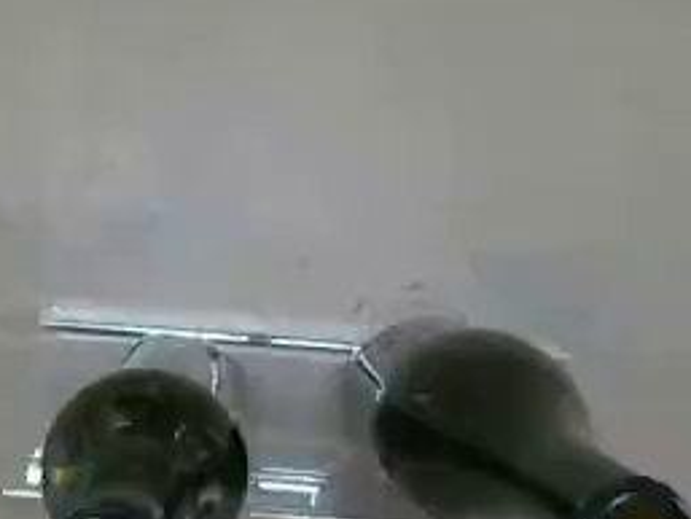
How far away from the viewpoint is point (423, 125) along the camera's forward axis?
597 mm

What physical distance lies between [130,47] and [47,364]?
7.16 inches

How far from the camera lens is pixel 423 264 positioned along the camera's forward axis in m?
0.59

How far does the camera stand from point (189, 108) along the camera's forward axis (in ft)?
1.91

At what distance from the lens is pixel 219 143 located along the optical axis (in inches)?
22.94

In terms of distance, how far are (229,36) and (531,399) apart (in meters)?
0.30

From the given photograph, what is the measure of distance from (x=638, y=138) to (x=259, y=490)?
0.936ft

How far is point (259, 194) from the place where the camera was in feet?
1.92

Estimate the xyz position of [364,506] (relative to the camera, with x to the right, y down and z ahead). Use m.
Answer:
(0.010, 0.139, 0.582)

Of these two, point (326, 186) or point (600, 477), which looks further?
point (326, 186)

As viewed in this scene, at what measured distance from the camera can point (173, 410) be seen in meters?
0.33

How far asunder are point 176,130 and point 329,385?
16.5 centimetres

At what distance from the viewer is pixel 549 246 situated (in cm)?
60.1

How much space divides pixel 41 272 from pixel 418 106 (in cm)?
22.8

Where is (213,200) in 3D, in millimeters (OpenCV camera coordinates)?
(-74, -32, 581)

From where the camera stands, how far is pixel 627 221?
1.992ft

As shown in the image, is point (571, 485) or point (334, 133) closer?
point (571, 485)

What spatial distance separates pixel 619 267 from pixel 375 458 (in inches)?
6.75

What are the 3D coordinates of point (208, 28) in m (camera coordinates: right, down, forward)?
(-0.077, -0.127, 0.585)

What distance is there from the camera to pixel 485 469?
35.3 centimetres
